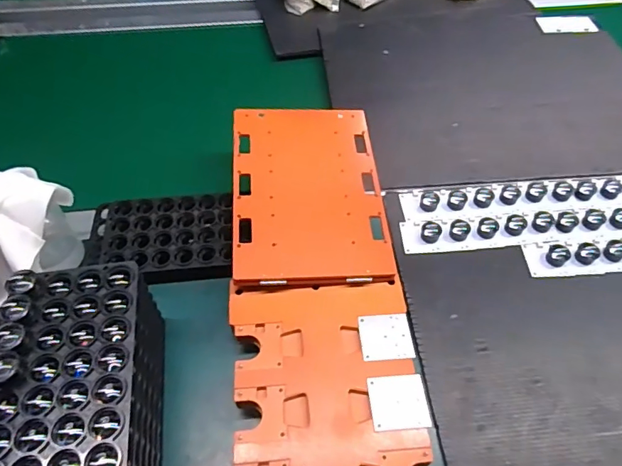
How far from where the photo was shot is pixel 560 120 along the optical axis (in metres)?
0.69

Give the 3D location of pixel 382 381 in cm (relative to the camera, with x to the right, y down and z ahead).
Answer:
(6.3, 13.0, 41.2)

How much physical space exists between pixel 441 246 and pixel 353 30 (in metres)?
0.43

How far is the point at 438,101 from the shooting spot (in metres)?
0.69

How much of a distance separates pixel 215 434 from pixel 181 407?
0.136 feet

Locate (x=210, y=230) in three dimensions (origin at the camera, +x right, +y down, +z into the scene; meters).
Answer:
(-0.110, -0.003, 0.520)

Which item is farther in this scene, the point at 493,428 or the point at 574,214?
the point at 574,214

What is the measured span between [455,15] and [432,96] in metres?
0.22

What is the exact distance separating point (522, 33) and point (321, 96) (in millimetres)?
361

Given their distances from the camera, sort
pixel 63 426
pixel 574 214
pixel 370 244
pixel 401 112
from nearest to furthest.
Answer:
pixel 63 426, pixel 370 244, pixel 574 214, pixel 401 112

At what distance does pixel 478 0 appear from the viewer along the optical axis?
2.776 feet

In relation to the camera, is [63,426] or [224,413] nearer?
[63,426]

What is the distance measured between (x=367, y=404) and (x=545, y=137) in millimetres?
480

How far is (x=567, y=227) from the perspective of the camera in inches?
21.37

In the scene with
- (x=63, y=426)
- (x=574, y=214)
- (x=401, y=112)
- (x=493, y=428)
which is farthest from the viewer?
(x=401, y=112)

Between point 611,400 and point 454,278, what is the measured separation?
0.586ft

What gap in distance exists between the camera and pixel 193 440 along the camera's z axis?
41.6 centimetres

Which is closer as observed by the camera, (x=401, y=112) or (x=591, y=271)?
(x=591, y=271)

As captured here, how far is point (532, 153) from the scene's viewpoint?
626 millimetres

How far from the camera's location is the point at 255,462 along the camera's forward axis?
1.222 feet

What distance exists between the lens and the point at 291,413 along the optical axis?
39.7 centimetres

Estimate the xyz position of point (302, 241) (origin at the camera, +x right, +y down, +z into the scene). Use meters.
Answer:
(-0.009, 0.008, 0.477)

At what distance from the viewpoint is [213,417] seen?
428 millimetres
